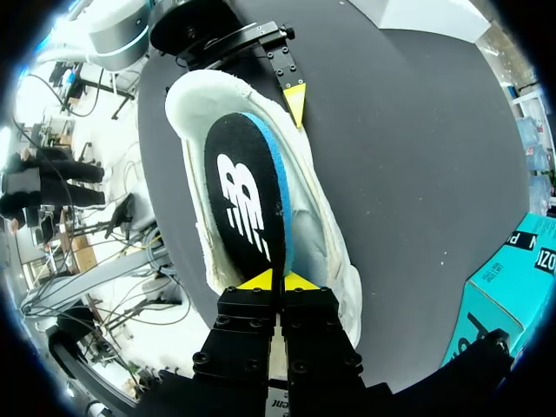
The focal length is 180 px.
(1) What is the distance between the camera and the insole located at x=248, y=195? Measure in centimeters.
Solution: 10.3cm
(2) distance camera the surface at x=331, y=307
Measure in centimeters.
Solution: 7.5cm
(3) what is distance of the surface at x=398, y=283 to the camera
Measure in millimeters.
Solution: 169mm
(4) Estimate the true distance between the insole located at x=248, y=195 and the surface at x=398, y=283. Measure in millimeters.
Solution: 197mm
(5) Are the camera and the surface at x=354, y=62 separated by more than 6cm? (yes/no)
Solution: yes
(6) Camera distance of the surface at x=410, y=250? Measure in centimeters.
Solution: 16.4cm
